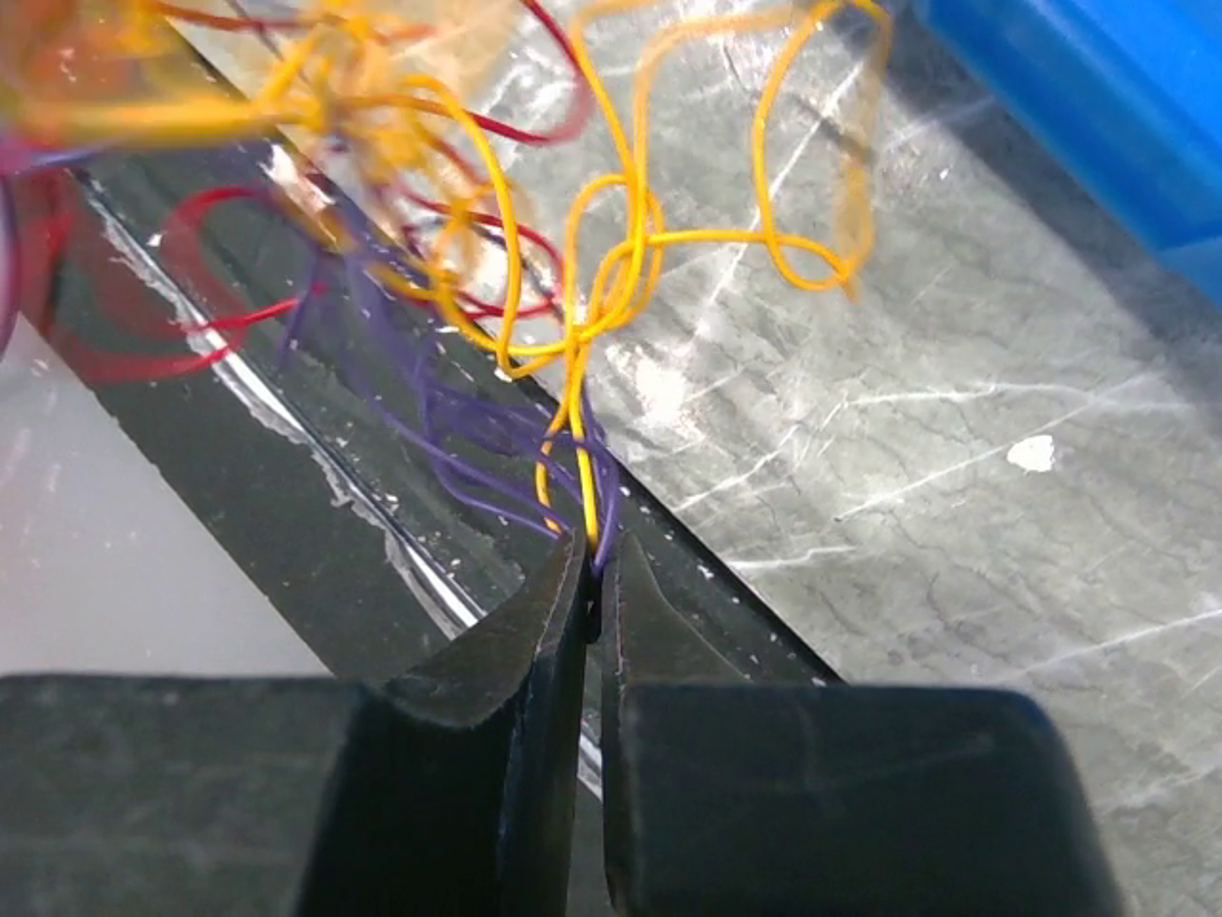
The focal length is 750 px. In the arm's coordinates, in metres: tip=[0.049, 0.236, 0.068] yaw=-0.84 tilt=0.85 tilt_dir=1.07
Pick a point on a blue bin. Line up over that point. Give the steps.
Blue bin: pixel (1114, 81)
Going straight down, the gripper lands at: (688, 505)
Error right in the picture ≈ 0.086 m
Error up in the picture ≈ 0.081 m
Picture right, in the arm's axes = (cos(yaw), sin(yaw)) = (cos(-0.84), sin(-0.84)) = (0.667, -0.745)
Picture up, in the arm's axes = (-sin(yaw), cos(yaw)) = (0.745, 0.667)
Move = error right × picture right + error up × picture up = 0.086 × (0.667, -0.745) + 0.081 × (0.745, 0.667) = (0.118, -0.010) m
New position = tip + move = (0.049, 0.236) + (0.118, -0.010) = (0.167, 0.226) m
Length of the move = √(0.118² + (-0.010)²) = 0.118 m
Already lined up (within 0.02 m)? 0.118 ≥ 0.02, so no
